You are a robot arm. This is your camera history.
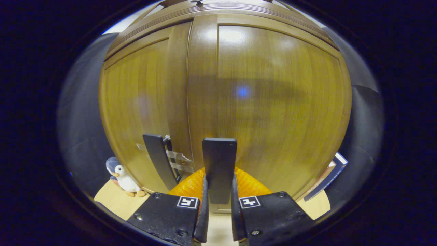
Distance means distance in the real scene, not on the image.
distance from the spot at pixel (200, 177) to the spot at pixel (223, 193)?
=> 4.5 centimetres.
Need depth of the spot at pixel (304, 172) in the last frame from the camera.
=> 14.0 centimetres.
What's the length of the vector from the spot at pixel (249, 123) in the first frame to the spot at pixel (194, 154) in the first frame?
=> 8.8 centimetres.
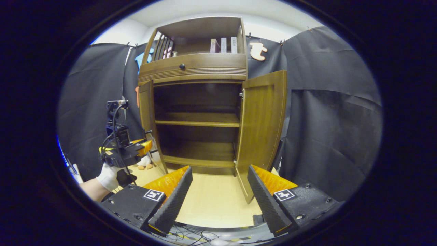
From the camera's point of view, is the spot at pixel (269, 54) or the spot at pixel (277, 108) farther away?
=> The spot at pixel (269, 54).
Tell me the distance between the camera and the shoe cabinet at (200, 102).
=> 69.1 centimetres.
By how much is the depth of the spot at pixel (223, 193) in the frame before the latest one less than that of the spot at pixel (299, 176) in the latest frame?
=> 54.6 centimetres.
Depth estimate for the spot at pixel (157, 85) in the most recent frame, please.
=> 38.5 centimetres.
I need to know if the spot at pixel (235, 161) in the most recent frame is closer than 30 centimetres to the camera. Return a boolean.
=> False
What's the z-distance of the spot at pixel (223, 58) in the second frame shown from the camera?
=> 35.2 centimetres.
